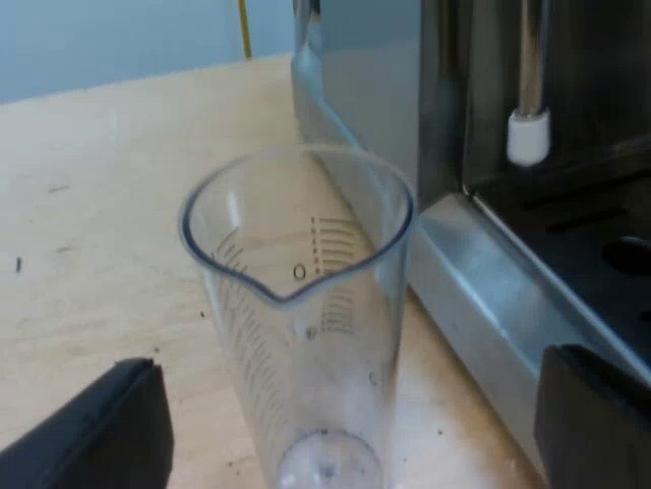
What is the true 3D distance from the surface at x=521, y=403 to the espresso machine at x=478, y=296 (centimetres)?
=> ~3.5 centimetres
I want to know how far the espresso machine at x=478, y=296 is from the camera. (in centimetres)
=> ~20.0 centimetres
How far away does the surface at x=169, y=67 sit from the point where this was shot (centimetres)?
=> ~91.8 centimetres
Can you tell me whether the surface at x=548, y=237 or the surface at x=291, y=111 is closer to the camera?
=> the surface at x=548, y=237
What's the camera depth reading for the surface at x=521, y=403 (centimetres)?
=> ~18.7 centimetres
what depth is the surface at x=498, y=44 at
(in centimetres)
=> ~20.6 centimetres
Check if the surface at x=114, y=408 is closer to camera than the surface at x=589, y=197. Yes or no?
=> yes
